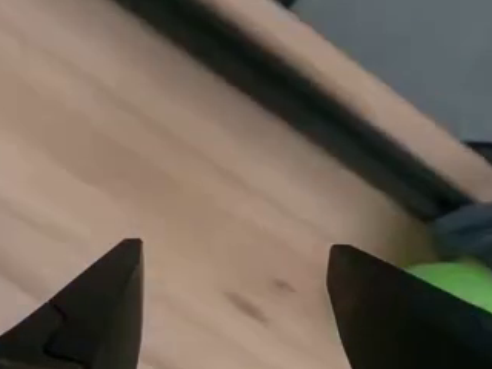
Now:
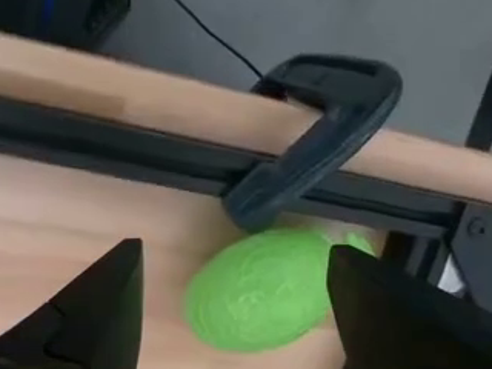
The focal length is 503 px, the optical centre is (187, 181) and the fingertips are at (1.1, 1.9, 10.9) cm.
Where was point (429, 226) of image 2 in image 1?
out of view
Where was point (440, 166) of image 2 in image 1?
out of view
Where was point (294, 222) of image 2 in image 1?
[475, 265]
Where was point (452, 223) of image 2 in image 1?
out of view
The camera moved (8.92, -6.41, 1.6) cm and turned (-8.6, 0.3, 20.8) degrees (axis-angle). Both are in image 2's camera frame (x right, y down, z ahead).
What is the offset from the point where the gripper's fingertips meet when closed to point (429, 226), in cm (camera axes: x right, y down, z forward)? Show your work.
Match in image 1: out of view, so can't triangulate
Estimated depth ≈ 23.3 cm
Right of the camera = (x - centre x) * depth / focal length = (429 - 187) * 23.3 / 503 = 11.2 cm
Down from the camera = (y - centre y) * depth / focal length = (226 - 181) * 23.3 / 503 = 2.1 cm
Offset = (right, down, depth) - fingertips = (11.2, 2.1, 23.3) - (1.1, 1.9, 10.9) = (10.1, 0.2, 12.4) cm
Would the fingertips close on that exact spot? no
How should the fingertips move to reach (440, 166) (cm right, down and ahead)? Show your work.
Match in image 1: out of view, so can't triangulate
Estimated depth ≈ 24.7 cm
Right of the camera = (x - centre x) * depth / focal length = (440 - 187) * 24.7 / 503 = 12.4 cm
Down from the camera = (y - centre y) * depth / focal length = (166 - 181) * 24.7 / 503 = -0.7 cm
Offset = (right, down, depth) - fingertips = (12.4, -0.7, 24.7) - (1.1, 1.9, 10.9) = (11.3, -2.6, 13.8) cm
Would the fingertips close on that exact spot? no
